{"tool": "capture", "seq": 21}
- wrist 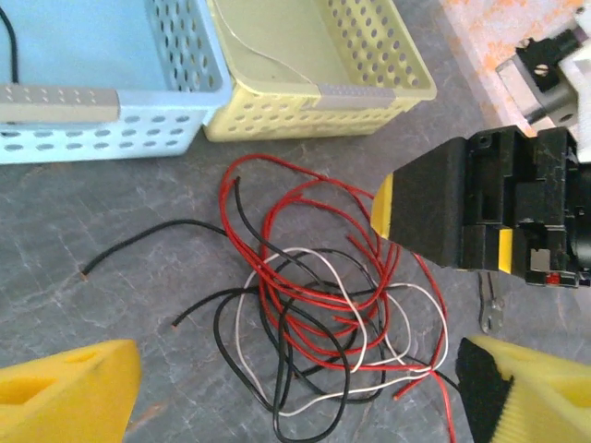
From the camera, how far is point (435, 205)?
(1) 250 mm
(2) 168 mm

2

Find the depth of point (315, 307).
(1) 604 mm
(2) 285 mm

2

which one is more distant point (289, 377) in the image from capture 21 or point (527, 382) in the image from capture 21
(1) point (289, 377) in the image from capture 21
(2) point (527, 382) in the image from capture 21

1

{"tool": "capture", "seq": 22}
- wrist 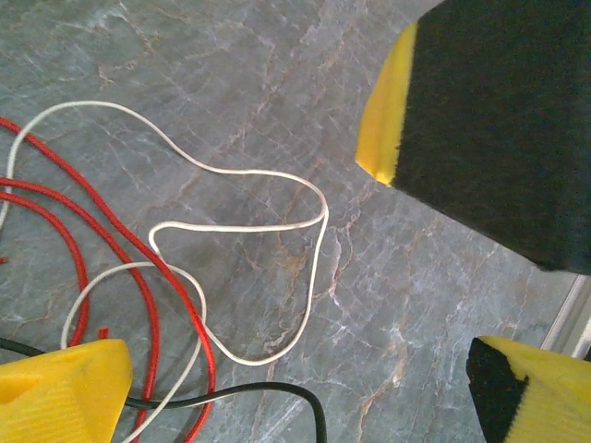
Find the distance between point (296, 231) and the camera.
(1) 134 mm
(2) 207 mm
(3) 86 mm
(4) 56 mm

2

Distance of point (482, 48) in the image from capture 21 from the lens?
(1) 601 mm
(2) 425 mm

1

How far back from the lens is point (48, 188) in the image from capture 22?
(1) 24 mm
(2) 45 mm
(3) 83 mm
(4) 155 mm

4

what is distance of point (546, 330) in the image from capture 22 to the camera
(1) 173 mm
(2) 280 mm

2

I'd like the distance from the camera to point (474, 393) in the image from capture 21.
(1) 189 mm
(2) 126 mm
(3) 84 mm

3

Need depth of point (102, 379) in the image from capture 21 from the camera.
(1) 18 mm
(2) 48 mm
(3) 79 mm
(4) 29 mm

3

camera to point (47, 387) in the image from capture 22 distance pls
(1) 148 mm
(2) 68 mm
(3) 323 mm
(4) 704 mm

2

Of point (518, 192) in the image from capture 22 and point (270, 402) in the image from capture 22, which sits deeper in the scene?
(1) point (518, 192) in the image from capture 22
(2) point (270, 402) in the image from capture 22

2

